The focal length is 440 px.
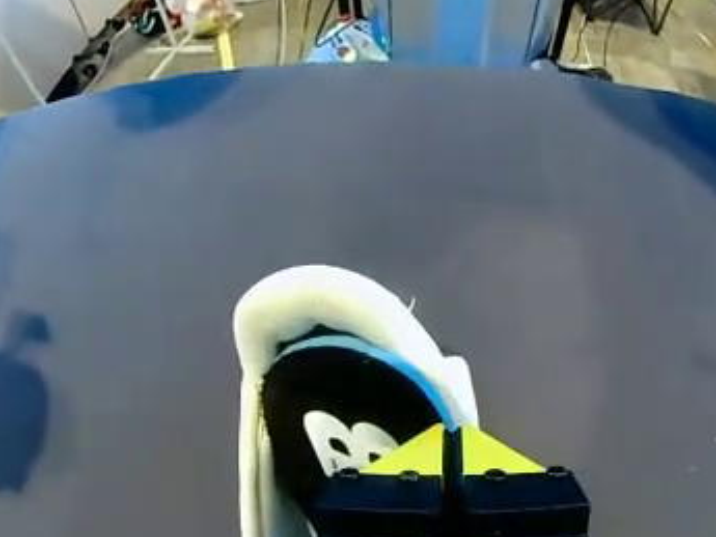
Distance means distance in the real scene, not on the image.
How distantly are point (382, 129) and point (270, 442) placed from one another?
225 mm

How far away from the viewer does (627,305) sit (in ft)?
0.681

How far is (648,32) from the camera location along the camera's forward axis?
1.469m

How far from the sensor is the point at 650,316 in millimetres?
202

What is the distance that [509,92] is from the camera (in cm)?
29.2

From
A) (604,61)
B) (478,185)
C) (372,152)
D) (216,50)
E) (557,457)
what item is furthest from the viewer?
(216,50)

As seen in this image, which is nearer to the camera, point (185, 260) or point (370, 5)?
point (185, 260)

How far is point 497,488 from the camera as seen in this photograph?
7.7 cm

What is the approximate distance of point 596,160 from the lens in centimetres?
25.4

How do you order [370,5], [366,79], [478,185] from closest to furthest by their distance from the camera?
[478,185]
[366,79]
[370,5]

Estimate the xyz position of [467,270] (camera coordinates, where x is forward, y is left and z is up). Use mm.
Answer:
(232, -59, -1)

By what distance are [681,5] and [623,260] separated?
2.544m

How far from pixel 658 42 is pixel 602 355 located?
2020 millimetres

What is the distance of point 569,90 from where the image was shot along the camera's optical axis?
0.943 feet

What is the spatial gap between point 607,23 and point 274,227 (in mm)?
1988

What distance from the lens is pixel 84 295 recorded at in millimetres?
264

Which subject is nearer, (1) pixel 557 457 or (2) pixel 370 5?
(1) pixel 557 457

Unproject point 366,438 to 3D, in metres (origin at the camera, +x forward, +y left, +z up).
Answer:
(0.114, -0.001, -0.046)

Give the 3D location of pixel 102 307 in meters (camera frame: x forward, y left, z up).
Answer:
(0.257, 0.173, -0.026)

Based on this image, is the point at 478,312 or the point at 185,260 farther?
the point at 185,260

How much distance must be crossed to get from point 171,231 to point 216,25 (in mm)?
1869

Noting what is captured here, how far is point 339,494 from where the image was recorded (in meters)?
0.079

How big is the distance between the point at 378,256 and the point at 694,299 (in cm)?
18.9
